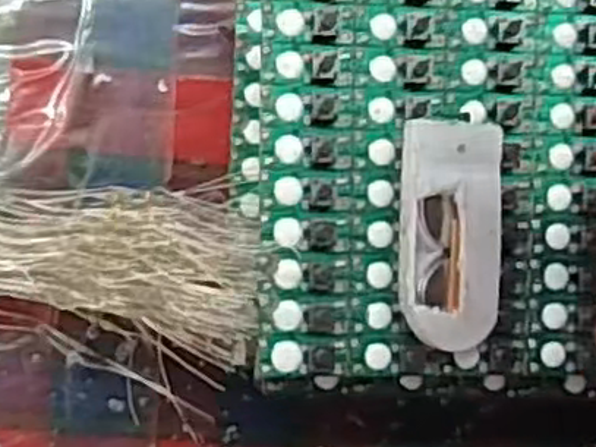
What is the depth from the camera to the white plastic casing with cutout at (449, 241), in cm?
21.4
